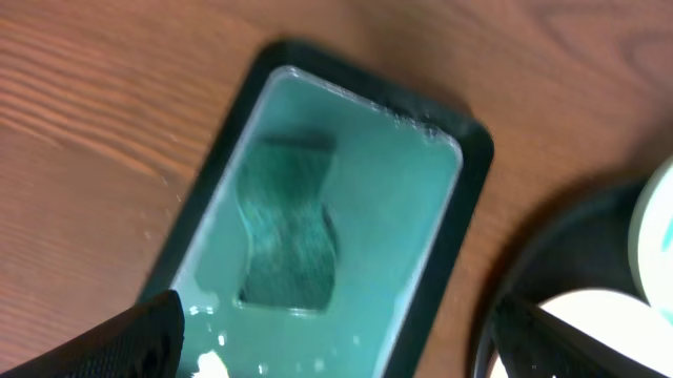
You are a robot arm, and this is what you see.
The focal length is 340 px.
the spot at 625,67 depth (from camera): 31cm
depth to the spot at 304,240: 26cm
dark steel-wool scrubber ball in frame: nope
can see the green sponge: yep
